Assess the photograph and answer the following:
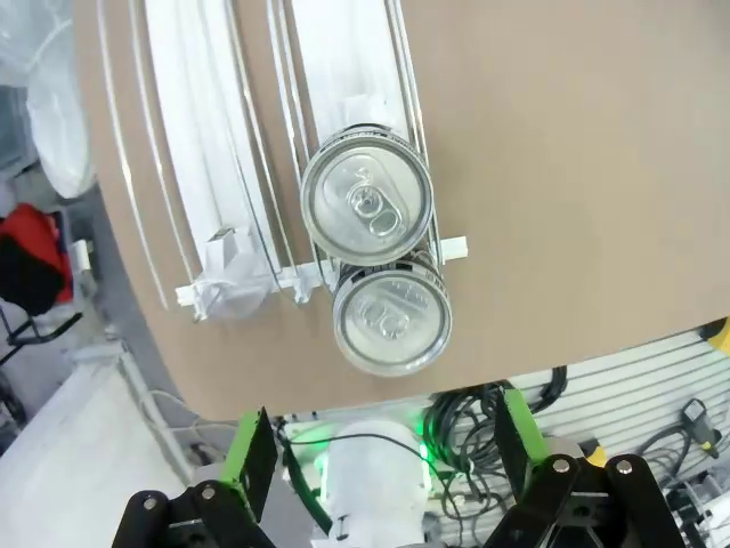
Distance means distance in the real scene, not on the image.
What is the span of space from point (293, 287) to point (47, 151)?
0.74m

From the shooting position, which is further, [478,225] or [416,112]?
[478,225]

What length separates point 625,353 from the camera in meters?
0.53

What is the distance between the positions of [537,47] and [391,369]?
26.0 cm

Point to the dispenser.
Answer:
(217, 172)

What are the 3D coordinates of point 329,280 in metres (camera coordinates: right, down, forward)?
(-0.029, 0.000, 0.330)

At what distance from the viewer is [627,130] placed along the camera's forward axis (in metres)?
0.28

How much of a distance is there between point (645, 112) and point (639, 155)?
3.9cm

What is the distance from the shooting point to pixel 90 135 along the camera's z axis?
0.938 feet

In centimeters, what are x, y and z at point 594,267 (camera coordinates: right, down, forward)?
(20.5, -1.1, 33.1)

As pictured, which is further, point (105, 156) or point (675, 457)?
point (675, 457)

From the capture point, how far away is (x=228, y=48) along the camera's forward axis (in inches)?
10.25

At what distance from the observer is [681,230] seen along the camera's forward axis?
31.5 centimetres

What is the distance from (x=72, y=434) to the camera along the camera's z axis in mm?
1111

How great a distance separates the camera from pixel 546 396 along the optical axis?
540 mm

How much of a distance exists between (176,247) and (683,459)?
0.97m

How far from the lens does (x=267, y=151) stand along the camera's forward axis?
0.29 m

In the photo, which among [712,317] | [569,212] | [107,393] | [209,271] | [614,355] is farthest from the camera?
[107,393]
